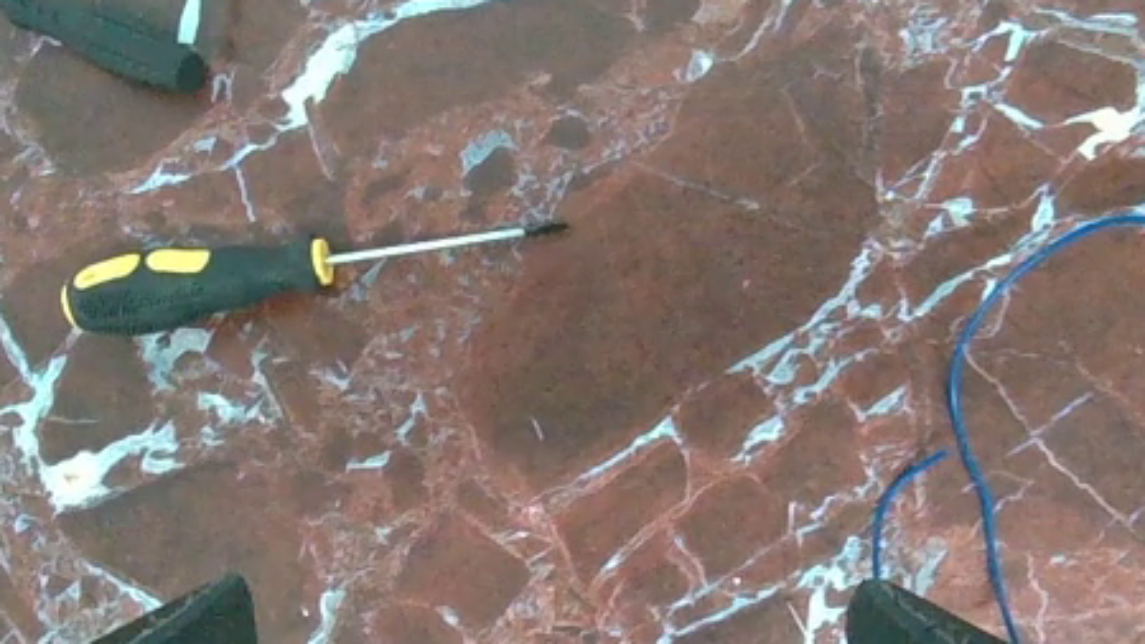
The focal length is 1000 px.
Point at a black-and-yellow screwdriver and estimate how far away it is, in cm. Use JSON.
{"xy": [156, 288], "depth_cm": 30.3}
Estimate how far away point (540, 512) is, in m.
0.300
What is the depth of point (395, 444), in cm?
31.0
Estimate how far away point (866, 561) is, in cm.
28.2
